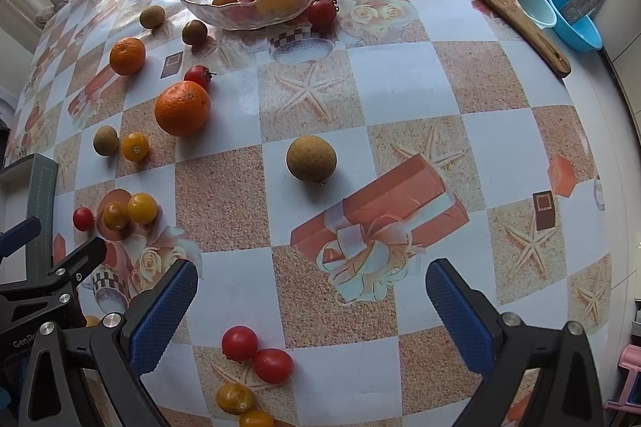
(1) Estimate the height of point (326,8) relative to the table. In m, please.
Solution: 0.017 metres
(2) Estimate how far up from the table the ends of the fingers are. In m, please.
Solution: 0.021 metres
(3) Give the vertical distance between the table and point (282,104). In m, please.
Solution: 0.000 metres
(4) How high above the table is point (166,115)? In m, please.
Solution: 0.030 metres
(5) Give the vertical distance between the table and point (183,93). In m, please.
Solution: 0.031 metres
